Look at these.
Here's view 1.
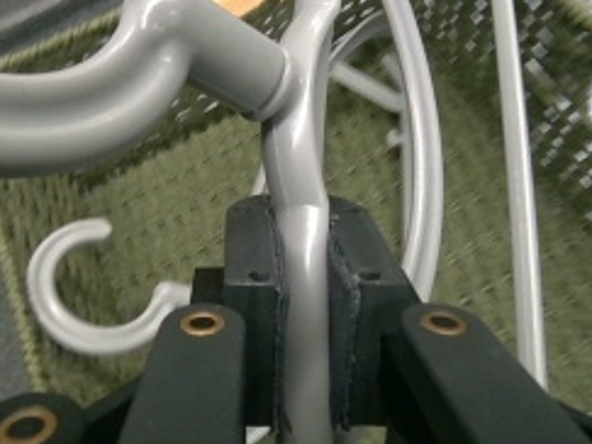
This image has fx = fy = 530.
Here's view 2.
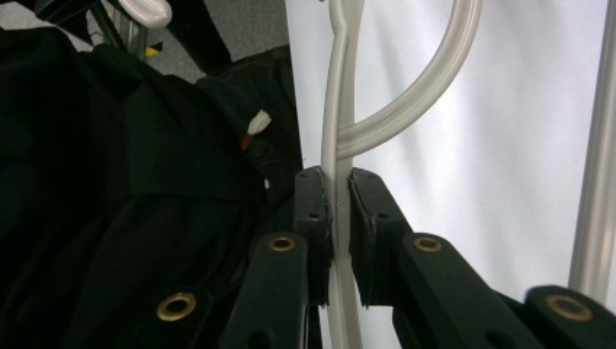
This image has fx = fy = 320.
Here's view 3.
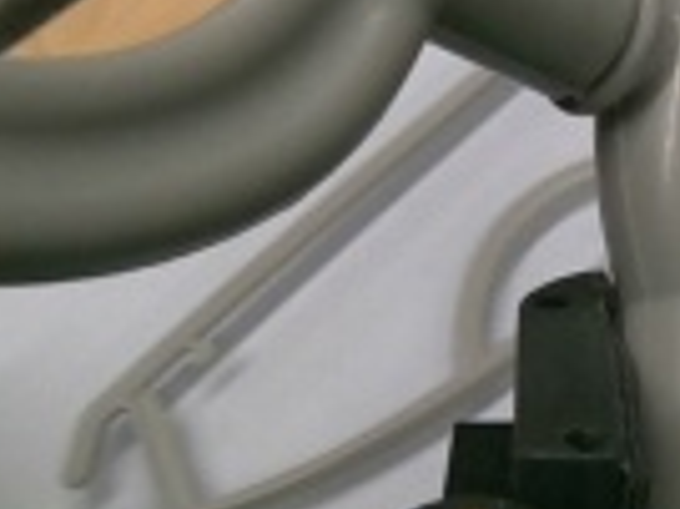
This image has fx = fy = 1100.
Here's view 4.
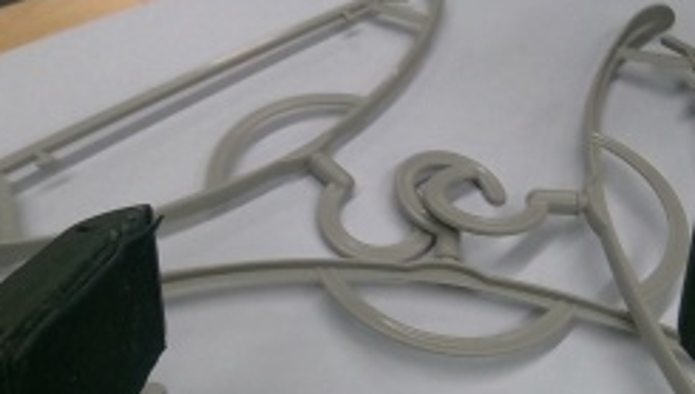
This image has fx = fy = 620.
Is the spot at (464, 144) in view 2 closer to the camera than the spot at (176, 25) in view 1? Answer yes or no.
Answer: no
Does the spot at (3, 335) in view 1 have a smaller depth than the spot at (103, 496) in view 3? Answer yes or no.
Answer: no
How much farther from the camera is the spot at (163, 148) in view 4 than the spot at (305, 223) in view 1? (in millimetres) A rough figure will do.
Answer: 267
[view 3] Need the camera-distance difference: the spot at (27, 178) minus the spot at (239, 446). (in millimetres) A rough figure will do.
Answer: -313
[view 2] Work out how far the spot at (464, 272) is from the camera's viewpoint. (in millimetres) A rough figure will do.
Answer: 61
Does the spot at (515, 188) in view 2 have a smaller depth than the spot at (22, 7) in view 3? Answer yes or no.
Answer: yes
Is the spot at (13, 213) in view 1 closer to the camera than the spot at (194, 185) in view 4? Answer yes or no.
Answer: yes
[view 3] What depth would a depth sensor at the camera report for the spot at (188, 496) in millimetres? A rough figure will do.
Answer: 366
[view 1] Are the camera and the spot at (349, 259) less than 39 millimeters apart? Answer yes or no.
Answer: no
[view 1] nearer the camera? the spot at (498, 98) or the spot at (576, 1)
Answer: spot at (576, 1)
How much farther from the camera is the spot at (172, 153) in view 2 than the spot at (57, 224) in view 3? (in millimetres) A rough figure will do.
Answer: 231
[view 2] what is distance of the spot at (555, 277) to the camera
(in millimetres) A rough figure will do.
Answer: 169
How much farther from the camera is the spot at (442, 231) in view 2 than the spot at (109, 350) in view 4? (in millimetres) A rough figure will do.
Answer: 113
